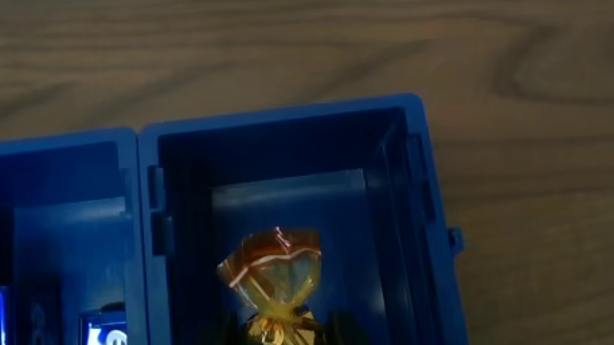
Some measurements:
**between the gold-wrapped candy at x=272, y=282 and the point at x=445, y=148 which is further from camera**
The point at x=445, y=148.

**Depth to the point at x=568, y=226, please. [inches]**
9.2 in.

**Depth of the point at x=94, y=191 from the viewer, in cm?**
20.5 cm.

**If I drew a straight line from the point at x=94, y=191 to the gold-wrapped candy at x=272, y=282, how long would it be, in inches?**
5.9 in.

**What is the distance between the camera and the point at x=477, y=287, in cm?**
22.5 cm.

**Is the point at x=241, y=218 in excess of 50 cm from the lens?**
No.

